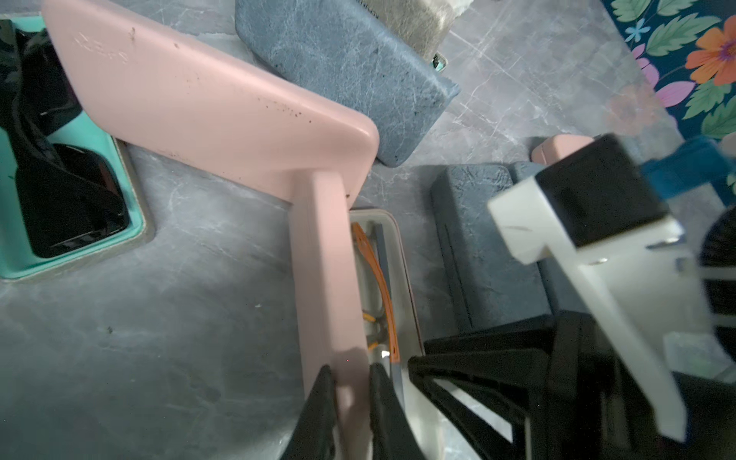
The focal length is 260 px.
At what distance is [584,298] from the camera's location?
0.090 meters

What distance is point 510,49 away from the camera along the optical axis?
1.117ft

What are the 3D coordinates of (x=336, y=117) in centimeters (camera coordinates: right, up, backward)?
(-1.0, 5.3, -12.9)

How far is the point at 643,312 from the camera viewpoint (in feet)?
0.270

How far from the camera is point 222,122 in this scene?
0.456 feet

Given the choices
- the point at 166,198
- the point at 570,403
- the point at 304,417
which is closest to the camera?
the point at 304,417

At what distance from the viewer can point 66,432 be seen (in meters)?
0.128

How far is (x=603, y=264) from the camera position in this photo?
87 millimetres

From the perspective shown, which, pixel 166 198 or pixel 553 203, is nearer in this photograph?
pixel 553 203

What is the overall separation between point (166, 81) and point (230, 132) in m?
0.034

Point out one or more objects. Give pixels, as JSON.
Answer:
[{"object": "upright lid", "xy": [330, 278]}]

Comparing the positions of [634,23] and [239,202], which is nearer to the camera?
[239,202]

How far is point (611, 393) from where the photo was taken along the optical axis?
8.8 centimetres

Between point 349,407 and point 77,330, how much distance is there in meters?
0.160

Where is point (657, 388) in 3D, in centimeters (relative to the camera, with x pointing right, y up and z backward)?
(9.3, -4.5, -7.9)

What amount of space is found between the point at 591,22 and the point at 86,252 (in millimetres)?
713

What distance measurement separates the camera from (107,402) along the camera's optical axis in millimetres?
136

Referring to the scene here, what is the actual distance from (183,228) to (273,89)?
0.352 feet
